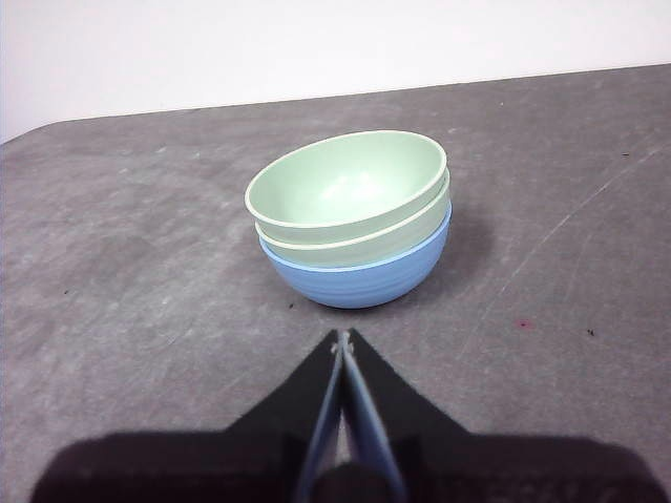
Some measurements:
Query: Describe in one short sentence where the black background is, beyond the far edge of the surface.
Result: The background beyond the far edge of the surface is white, not black.
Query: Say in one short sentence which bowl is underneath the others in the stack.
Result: The blue bowl is underneath the two pale green bowls.
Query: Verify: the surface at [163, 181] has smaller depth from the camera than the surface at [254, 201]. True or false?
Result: false
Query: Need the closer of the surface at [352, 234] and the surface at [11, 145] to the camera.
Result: Should be the surface at [352, 234].
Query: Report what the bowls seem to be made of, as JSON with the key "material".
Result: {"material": "plastic"}
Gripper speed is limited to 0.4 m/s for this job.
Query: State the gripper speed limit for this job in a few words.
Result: 0.4 m/s
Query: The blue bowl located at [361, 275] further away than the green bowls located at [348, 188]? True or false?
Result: false
